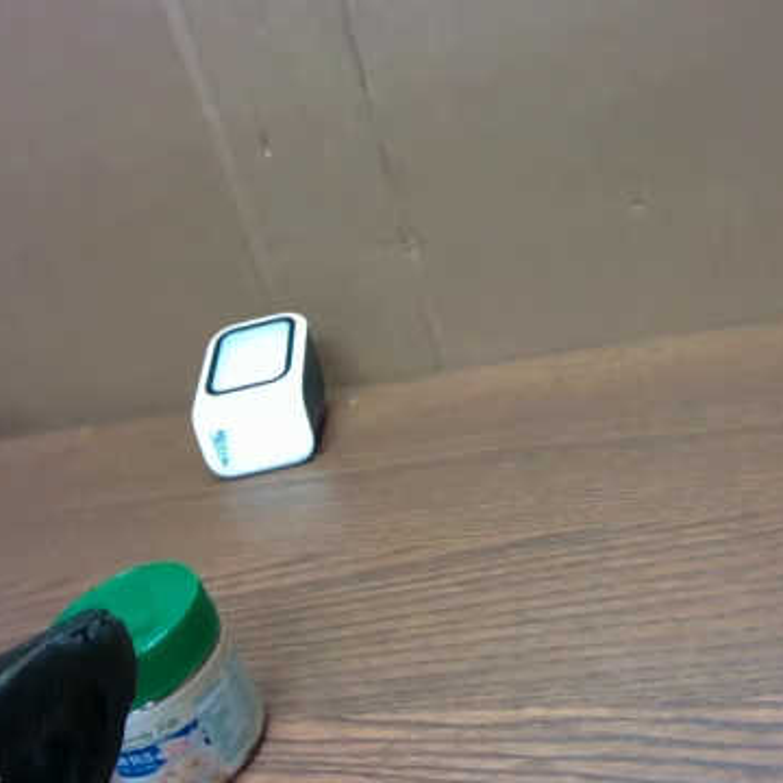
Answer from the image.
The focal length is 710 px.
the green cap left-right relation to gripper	Left
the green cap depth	12 in
